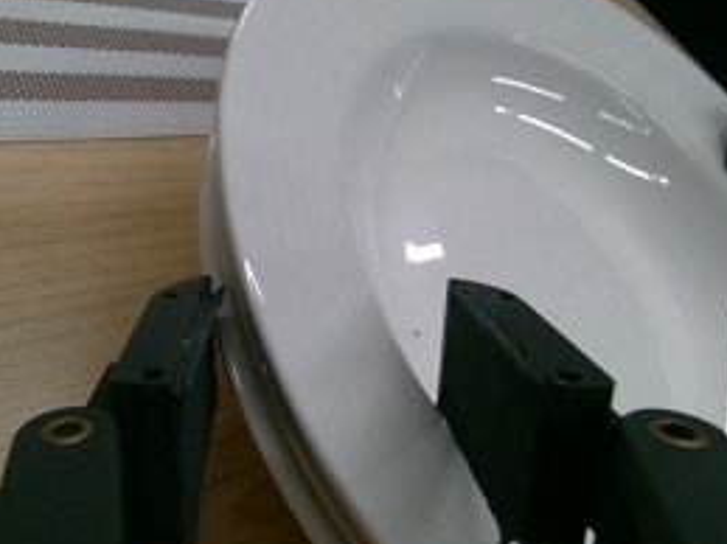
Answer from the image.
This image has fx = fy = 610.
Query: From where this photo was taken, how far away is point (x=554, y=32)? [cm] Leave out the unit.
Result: 20
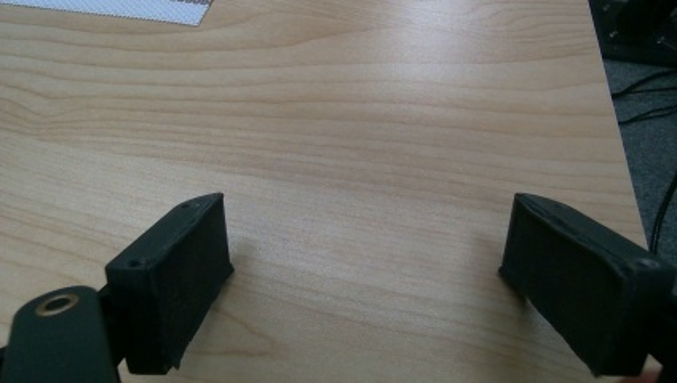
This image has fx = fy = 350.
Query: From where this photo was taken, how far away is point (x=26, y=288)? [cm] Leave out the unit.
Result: 10
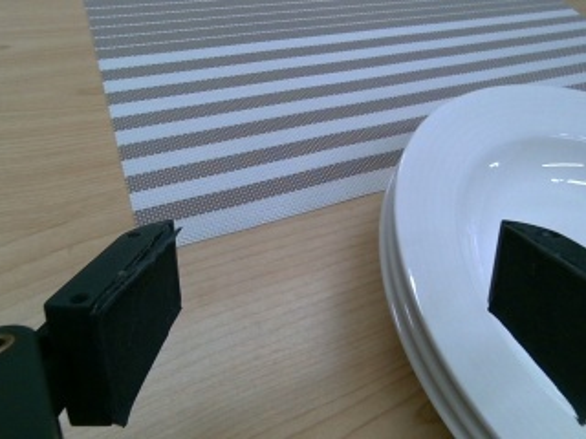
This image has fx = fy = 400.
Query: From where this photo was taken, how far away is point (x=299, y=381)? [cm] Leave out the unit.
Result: 16
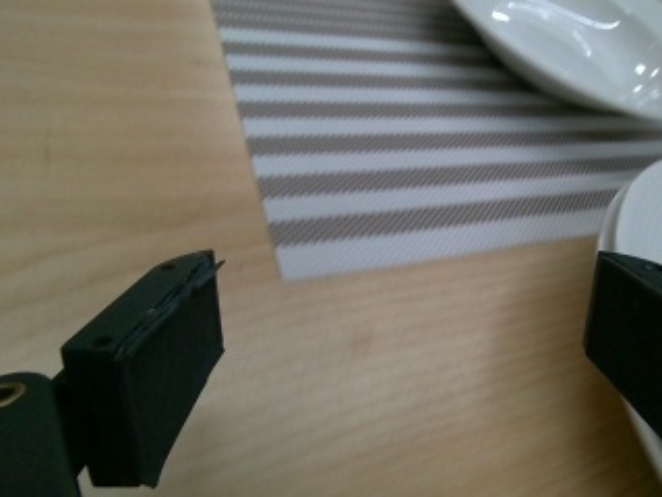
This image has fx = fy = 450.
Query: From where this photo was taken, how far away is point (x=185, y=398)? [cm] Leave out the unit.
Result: 8
